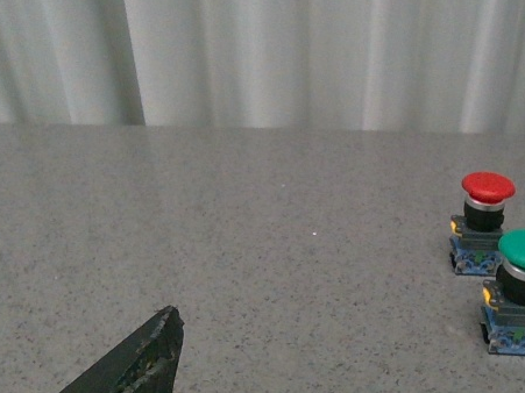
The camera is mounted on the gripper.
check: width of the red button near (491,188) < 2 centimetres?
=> Nope.
